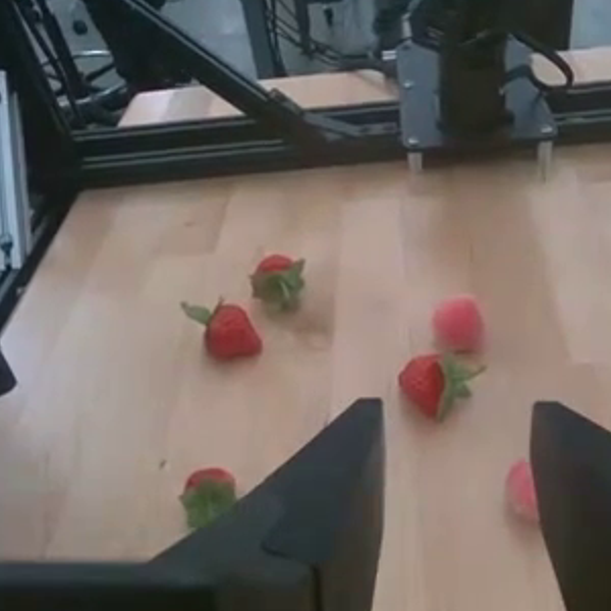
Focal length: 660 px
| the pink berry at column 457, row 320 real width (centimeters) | 3.0 |
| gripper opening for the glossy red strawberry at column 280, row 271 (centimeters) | 3.4 |
